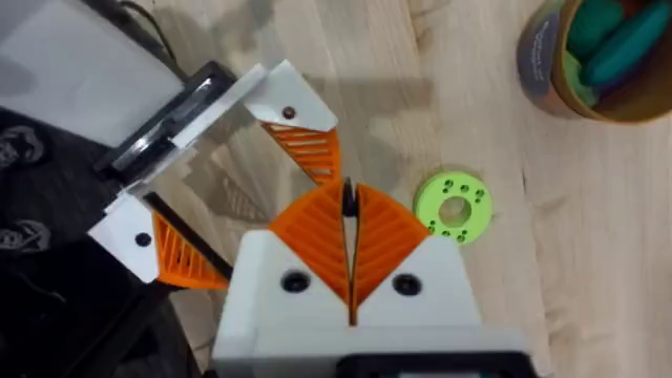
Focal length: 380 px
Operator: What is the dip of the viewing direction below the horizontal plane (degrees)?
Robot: 77°
